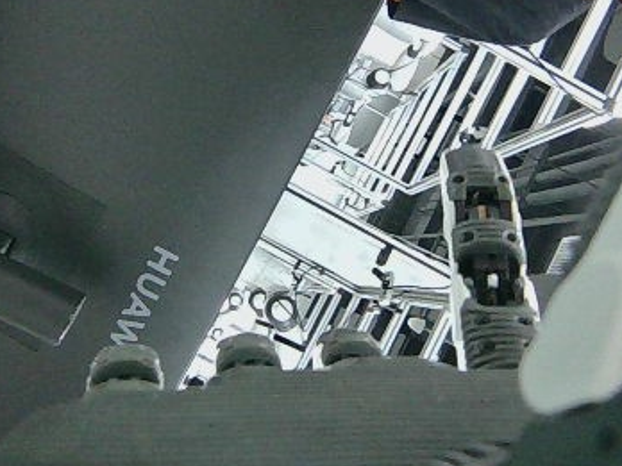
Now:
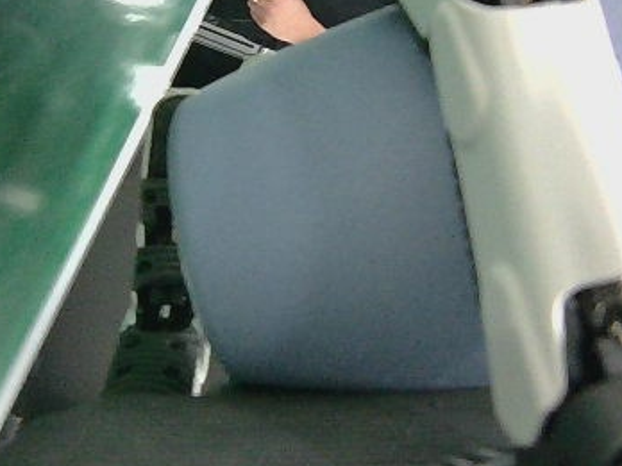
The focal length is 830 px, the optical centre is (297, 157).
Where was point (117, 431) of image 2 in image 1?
on the gripper
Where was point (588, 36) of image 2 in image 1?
out of view
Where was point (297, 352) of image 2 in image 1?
out of view
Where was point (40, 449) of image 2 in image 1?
on the gripper
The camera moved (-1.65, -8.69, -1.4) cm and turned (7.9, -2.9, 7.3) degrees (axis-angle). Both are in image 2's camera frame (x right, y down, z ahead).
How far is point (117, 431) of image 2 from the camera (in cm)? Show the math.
In image 1: it moves with the camera, so can't triangulate
Estimated depth ≈ 8.7 cm
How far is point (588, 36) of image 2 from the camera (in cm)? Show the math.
In image 1: out of view, so can't triangulate
Estimated depth ≈ 8.9 cm
